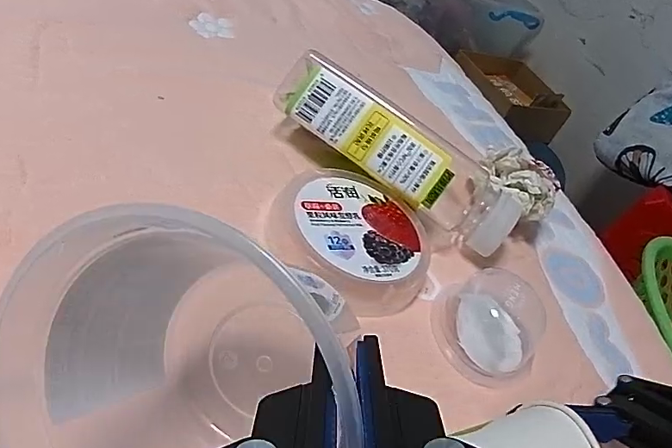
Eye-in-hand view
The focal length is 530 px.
Tapping the red stool located at (658, 212) on its right side as the camera sees it: will that move the red stool located at (658, 212) away from the plastic bottle located at (424, 170)?
=> no
If my eyes are on the plastic bottle located at (424, 170) and I'm where the camera is, should I glance left or right to spot the red stool located at (658, 212)?
=> right
